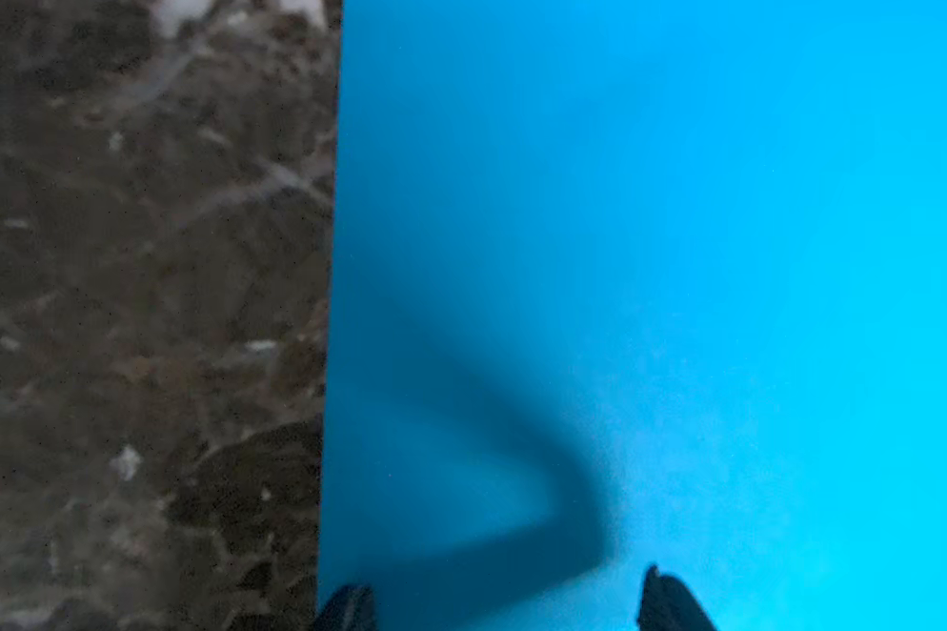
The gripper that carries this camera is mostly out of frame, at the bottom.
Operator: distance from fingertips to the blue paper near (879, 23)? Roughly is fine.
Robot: ~10 centimetres
